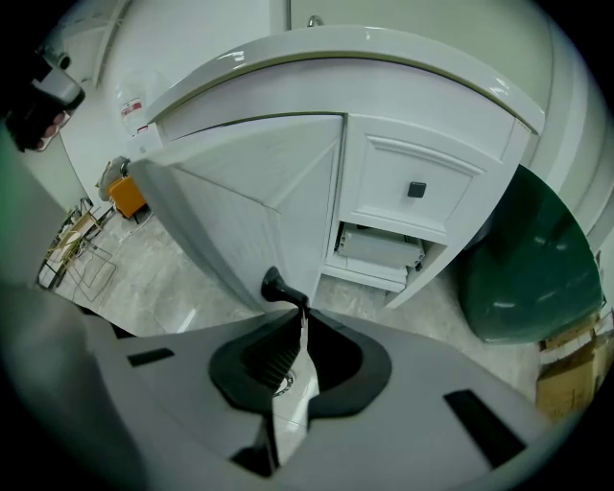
Order the black knob at pixel (416, 191) and the surface at (233, 314) by distance to the camera: which is closest? Reply in plain English.

Between the black knob at pixel (416, 191) and the surface at (233, 314), the lens is nearest to the black knob at pixel (416, 191).

Estimate the distance from the camera to the surface at (404, 245). Reply in plain English.

Relative to the camera, the surface at (404, 245) sits at a depth of 362 millimeters.

Looking at this photo, what's the depth of the surface at (371, 216)? Reply in plain English.

Measured from the camera, the surface at (371, 216) is 296 millimeters away.

